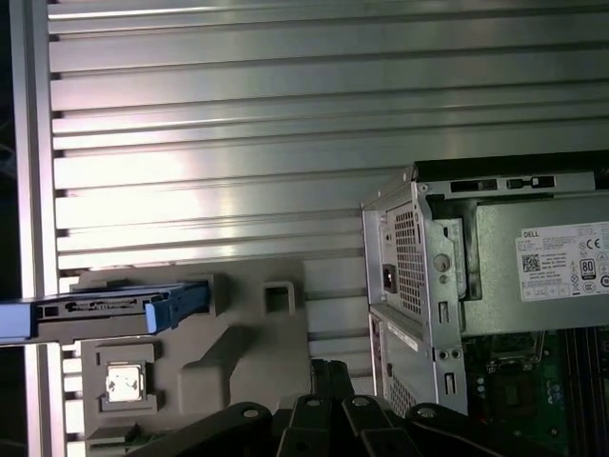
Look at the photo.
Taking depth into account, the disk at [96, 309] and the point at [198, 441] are 15.8 cm apart.
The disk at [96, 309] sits 21.5 cm from the camera.
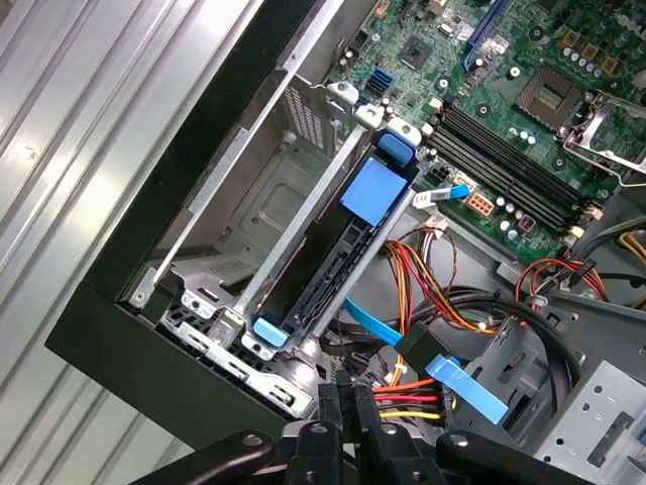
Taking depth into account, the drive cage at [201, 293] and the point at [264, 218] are 15.5 cm apart.
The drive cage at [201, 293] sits 19.8 cm from the camera.
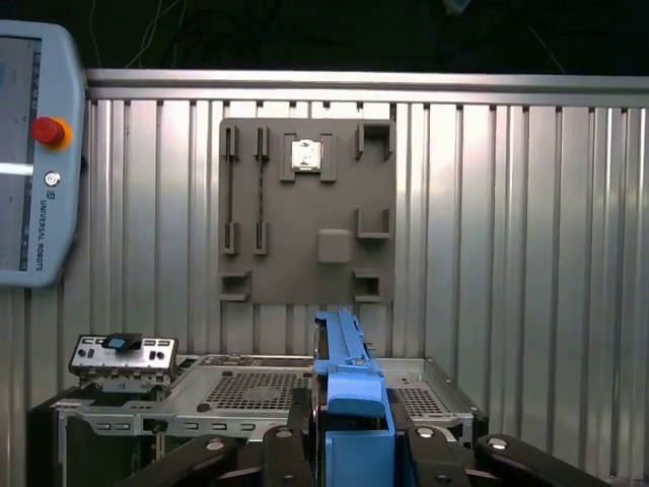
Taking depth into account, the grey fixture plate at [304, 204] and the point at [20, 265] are 32.7 cm apart.
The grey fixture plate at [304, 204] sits 46.7 cm from the camera.
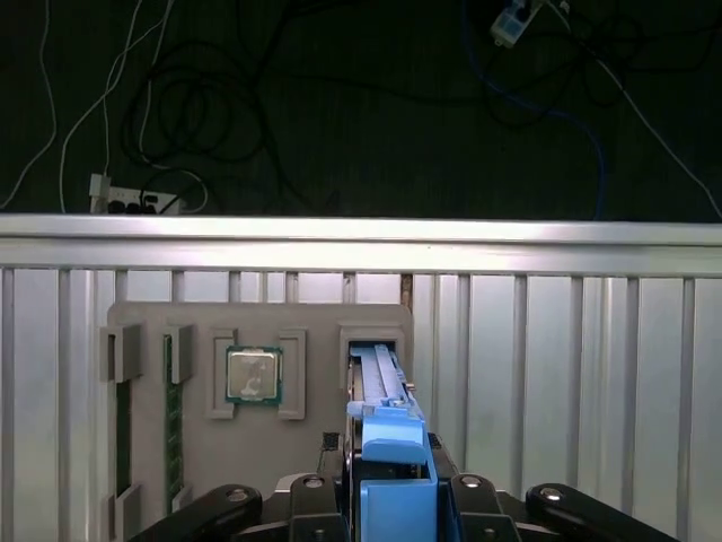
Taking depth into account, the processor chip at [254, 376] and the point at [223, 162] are 96.5 cm apart.
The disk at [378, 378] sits 18.3 cm from the camera.
